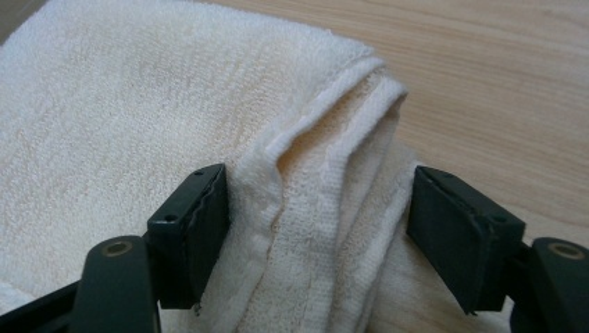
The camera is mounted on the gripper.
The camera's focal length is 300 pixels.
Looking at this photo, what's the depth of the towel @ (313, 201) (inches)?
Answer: 2.8 in from the camera.
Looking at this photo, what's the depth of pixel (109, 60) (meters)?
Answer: Looks like 0.102 m.
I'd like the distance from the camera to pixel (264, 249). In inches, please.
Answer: Estimated at 2.9 in.
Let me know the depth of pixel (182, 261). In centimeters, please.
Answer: Roughly 6.2 cm from the viewpoint.
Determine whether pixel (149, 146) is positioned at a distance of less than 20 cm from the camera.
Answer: Yes
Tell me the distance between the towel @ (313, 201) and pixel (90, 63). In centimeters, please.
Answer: I'd say 9.2 cm.
